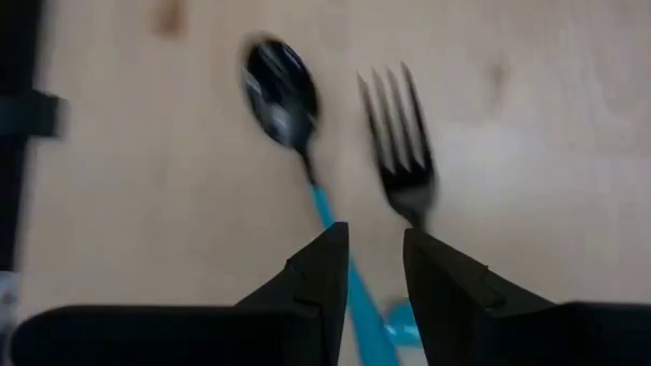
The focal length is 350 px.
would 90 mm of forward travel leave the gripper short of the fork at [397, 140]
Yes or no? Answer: no
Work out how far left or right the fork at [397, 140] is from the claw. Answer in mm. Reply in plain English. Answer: The side-to-side move that centers the gripper on the fork at [397, 140] is 13 mm to the right.
